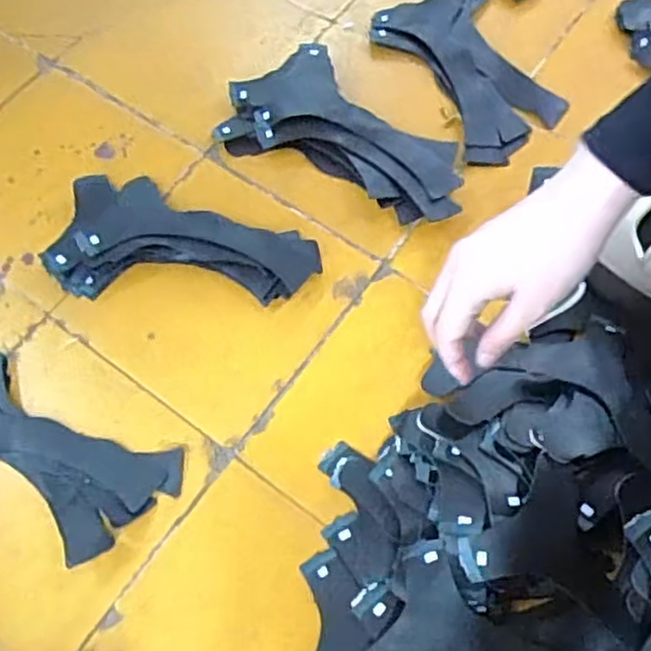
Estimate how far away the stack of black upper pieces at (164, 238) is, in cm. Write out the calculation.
Edge pixels: (40, 256), (322, 263)
Real size ≈ 23.8 cm
Size in the image = √((322 − 40)² + (263 − 256)²) = 282 px
Focal length ≈ 690 px
Distance = focal length × real size ÷ size in the image = 690 × 23.8 ÷ 282 = 58.2 cm
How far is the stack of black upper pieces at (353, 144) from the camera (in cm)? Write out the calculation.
Edge pixels: (228, 87), (460, 180)
Real size ≈ 22.3 cm
Size in the image = √((460 − 228)² + (180 − 87)²) = 250 px
Distance = focal length × real size ÷ size in the image = 690 × 22.3 ÷ 250 = 61.5 cm
